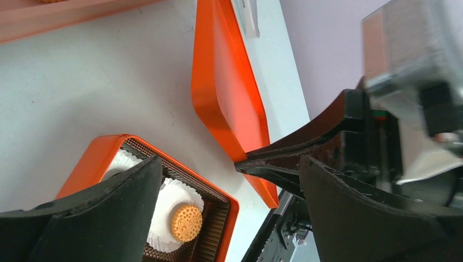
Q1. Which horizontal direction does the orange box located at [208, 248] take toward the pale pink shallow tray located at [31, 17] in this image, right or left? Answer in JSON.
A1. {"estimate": "left"}

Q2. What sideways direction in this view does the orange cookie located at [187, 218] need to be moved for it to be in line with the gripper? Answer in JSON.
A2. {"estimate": "right"}

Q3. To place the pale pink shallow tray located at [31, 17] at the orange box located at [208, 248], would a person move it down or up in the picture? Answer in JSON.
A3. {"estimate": "down"}

